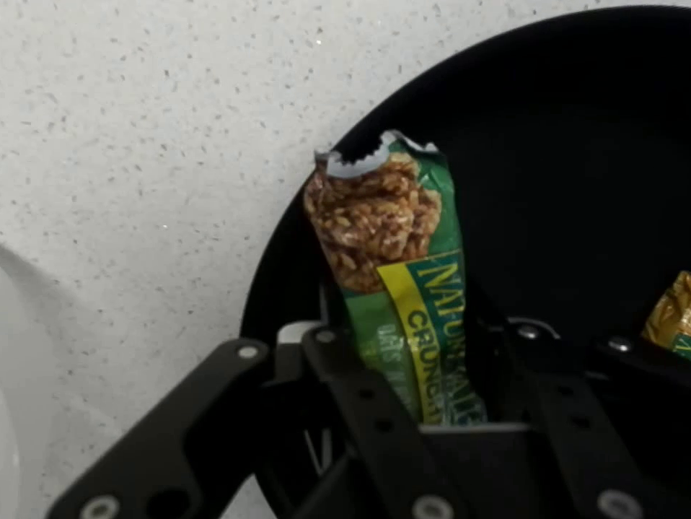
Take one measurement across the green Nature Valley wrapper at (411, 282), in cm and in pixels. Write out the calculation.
Physical size ≈ 3.4 cm
Edges: (346, 303), (463, 267)
Size in pixels = sqrt((463 - 346)^2 + (303 - 267)^2) = 122 px
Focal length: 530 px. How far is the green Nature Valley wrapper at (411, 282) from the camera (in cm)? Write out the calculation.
Distance = focal length * physical size / size in pixels = 530 * 3.4 / 122 = 14.8 cm
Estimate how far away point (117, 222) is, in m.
0.251
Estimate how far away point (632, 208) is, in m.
0.252
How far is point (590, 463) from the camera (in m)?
0.078
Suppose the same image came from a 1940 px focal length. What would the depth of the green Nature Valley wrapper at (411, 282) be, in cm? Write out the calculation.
Distance = focal length * physical size / size in pixels = 1940 * 3.4 / 122 = 54.1 cm
